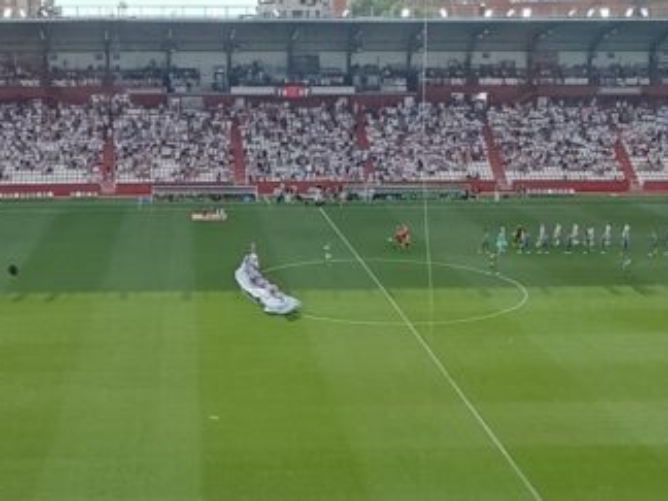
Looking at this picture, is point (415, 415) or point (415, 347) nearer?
point (415, 415)

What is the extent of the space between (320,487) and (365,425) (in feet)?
10.9

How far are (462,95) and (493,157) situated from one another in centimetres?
683

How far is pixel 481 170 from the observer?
58791 millimetres

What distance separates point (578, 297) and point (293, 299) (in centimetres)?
873

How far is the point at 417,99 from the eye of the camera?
65109 mm

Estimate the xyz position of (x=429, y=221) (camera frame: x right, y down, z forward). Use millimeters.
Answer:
(3894, -1124, 48159)

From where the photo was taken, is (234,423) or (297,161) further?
(297,161)

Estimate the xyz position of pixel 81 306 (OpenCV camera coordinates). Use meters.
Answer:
(-7.50, 1.66, 32.89)

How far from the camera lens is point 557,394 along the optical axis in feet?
84.4

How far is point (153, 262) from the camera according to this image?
39.2 m

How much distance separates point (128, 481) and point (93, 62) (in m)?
47.3

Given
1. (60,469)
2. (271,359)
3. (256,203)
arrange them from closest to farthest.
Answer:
(60,469), (271,359), (256,203)

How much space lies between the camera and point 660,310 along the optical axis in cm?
3360

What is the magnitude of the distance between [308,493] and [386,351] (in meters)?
9.06

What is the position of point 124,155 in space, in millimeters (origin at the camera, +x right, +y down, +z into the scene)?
(-10822, -4803, 57874)

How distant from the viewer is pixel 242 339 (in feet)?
97.1

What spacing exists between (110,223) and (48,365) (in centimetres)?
2055

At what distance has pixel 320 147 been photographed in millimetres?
59895

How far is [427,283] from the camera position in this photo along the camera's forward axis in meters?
36.7

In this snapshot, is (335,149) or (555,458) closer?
(555,458)

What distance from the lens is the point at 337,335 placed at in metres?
30.2

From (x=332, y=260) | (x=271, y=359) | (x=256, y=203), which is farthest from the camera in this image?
(x=256, y=203)
